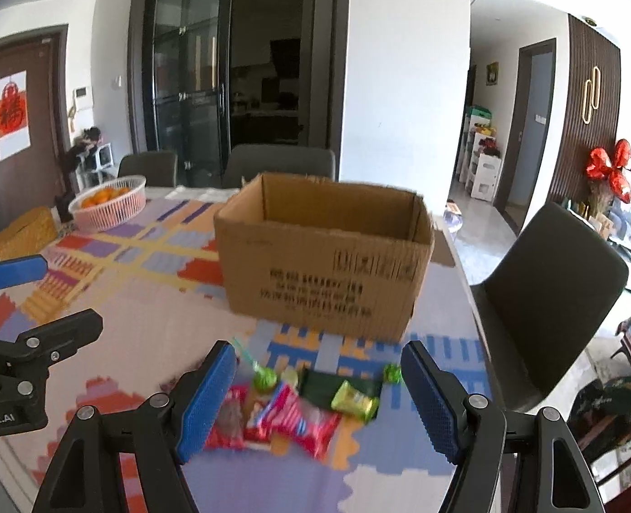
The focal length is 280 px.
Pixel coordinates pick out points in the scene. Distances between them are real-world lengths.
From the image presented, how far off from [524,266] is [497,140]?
129.35 inches

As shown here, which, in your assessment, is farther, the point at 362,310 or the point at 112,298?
the point at 112,298

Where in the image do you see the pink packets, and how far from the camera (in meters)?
[296,418], 0.220 meters

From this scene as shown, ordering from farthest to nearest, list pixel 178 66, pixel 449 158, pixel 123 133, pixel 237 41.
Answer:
1. pixel 237 41
2. pixel 123 133
3. pixel 178 66
4. pixel 449 158

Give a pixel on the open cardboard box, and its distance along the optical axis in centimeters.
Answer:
(324, 264), 28.5 centimeters

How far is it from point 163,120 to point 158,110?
0.093 m

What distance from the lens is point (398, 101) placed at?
1.183m

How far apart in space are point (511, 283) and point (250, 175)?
2.850 feet

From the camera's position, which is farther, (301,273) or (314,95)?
(314,95)

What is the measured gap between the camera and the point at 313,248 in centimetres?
27.6

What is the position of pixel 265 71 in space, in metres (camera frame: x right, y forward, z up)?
(-0.698, 3.215, 2.563)

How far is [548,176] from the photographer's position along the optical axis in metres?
1.718

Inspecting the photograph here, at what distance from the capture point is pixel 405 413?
0.828 feet

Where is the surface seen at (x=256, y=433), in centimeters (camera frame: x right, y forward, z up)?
(-5.5, 21.7, -16.2)

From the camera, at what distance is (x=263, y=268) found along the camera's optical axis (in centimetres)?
30.9

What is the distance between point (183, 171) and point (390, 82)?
5.042 feet

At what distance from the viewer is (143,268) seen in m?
0.455

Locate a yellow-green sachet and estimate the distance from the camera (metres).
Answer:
(354,400), 0.247 metres

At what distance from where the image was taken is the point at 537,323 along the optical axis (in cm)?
51.9

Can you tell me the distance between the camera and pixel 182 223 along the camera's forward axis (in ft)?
1.996
